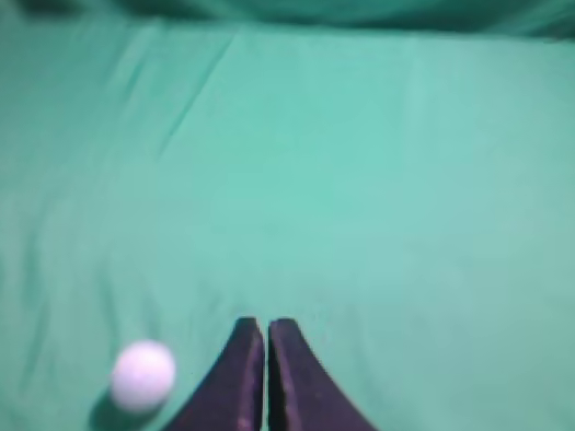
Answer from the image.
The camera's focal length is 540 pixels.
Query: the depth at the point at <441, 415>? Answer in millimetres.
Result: 335mm
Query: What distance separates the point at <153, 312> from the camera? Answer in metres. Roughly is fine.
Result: 0.40m
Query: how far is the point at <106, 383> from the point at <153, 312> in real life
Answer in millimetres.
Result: 59mm
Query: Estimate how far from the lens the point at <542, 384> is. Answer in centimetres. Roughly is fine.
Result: 34cm
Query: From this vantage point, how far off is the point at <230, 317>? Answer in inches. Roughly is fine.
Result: 15in
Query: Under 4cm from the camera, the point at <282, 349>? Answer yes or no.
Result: no
